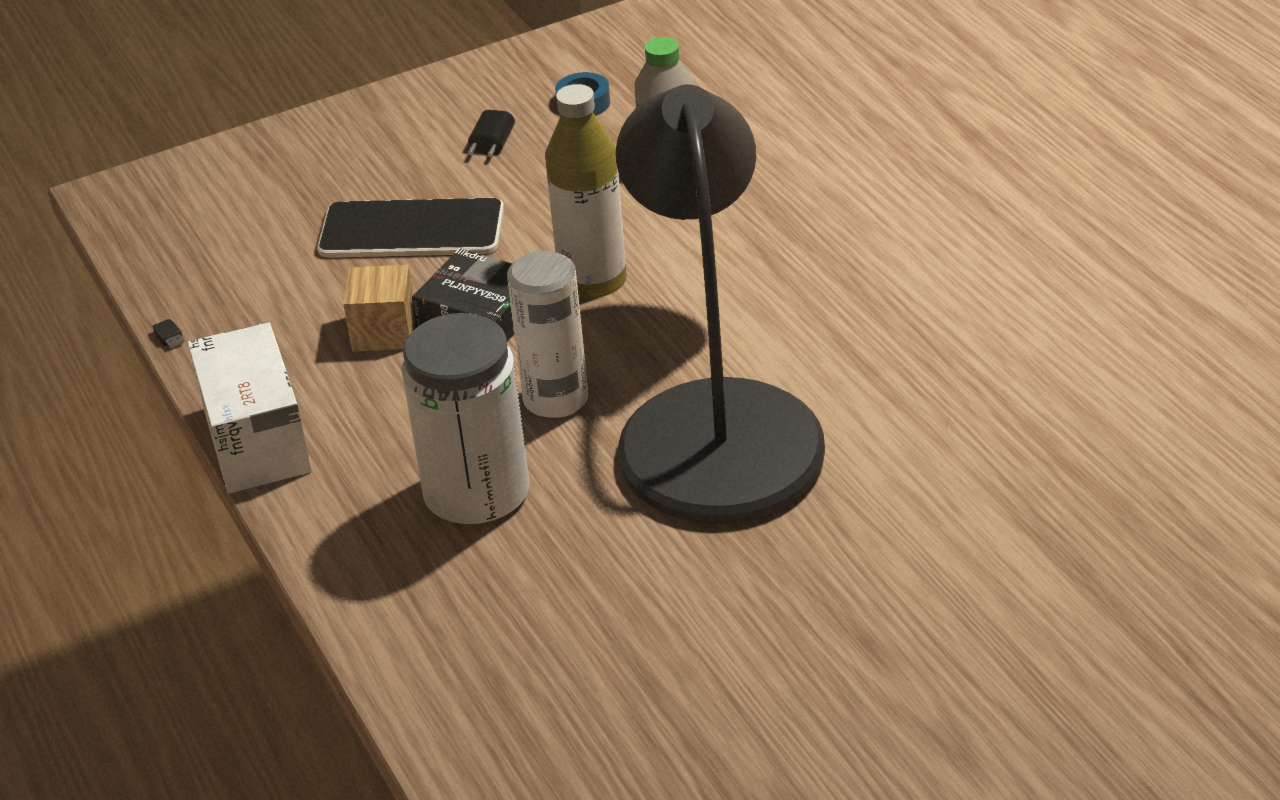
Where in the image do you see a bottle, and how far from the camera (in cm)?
(585, 195), 183.6 cm

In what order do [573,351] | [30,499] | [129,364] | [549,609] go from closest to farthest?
[549,609] → [573,351] → [30,499] → [129,364]

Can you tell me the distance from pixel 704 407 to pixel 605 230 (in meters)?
0.198

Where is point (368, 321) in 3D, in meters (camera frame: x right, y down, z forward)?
(-0.225, -0.065, 1.850)

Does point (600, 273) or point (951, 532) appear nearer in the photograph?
point (951, 532)

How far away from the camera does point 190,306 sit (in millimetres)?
1933

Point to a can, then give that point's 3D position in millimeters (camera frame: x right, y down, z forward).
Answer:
[548, 334], at (-71, -51, 1727)

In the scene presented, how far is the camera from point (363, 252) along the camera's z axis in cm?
196.6

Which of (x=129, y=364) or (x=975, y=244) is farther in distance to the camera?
(x=129, y=364)

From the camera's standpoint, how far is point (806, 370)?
181.4cm

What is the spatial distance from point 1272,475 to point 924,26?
27.57 inches

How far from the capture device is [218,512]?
303.2cm

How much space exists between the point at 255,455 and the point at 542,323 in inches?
9.64

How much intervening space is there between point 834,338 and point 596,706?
0.437 m

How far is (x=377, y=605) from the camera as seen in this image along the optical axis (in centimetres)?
164.1

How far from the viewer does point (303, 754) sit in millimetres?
2692

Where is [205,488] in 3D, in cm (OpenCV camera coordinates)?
(-59.7, 12.2, 307.1)

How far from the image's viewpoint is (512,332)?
6.135 feet

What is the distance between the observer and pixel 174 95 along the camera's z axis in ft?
12.636
